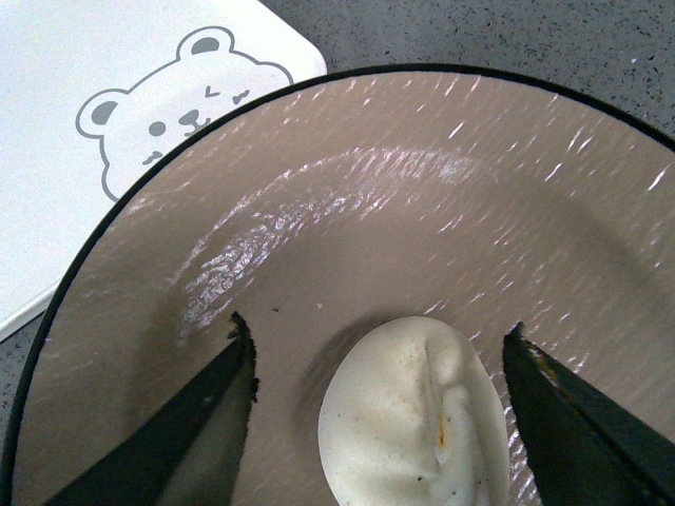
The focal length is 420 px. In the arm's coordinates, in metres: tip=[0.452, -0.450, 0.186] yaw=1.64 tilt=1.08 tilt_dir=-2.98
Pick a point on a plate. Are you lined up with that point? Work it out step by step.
Plate: pixel (481, 200)
Going straight down, the gripper lands at: (378, 367)
Error right in the image ≈ 0.038 m
Error up in the image ≈ 0.061 m
Image right, in the arm's axes = (cos(yaw), sin(yaw)) = (cos(1.64), sin(1.64)) = (-0.069, 0.998)
Image up, in the arm's axes = (-sin(yaw), cos(yaw)) = (-0.998, -0.069)
Move = error right × image right + error up × image up = 0.038 × (-0.069, 0.998) + 0.061 × (-0.998, -0.069) = (-0.064, 0.034) m
Target = tip + move = (0.452, -0.450) + (-0.064, 0.034) = (0.388, -0.416) m
Distance to move = √((-0.064)² + 0.034²) = 0.072 m
Lined up (within 0.02 m)? 0.072 ≥ 0.02, so no
